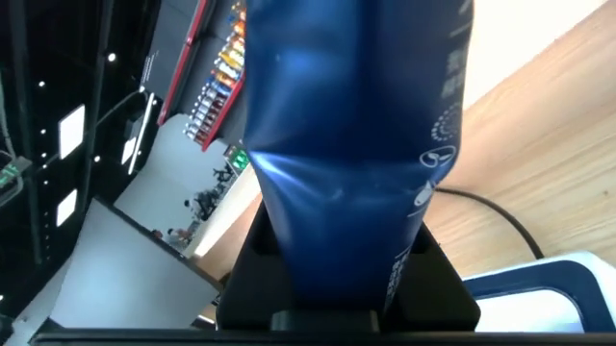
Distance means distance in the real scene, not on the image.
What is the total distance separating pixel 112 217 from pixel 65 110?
3218mm

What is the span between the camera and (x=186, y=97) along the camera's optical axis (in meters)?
2.120

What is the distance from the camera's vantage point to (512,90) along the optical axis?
1.145 ft

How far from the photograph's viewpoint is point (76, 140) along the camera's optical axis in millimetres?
3309

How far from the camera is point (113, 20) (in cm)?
293.6

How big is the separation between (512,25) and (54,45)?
10.972 feet

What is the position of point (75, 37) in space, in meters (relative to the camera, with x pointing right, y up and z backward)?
(-2.008, 1.167, -2.704)

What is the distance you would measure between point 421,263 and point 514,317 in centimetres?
12.4

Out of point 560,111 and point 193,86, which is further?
point 193,86

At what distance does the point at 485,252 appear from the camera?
273 millimetres

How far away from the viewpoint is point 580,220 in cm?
22.5

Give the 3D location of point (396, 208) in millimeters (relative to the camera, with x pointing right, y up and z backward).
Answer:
(15, -6, -55)

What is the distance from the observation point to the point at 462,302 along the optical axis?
0.068m

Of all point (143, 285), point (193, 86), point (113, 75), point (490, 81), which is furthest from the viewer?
point (113, 75)

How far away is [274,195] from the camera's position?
0.058 meters

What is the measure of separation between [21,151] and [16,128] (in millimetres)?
255

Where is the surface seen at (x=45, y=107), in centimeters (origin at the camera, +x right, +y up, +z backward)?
(-234.5, 58.6, -279.8)

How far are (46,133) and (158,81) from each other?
5.412 feet

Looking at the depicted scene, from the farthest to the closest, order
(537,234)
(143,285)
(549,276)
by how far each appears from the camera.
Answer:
(143,285) → (537,234) → (549,276)

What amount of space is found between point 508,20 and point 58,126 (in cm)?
375.7

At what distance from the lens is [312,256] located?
0.061m

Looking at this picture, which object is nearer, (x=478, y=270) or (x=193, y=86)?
(x=478, y=270)
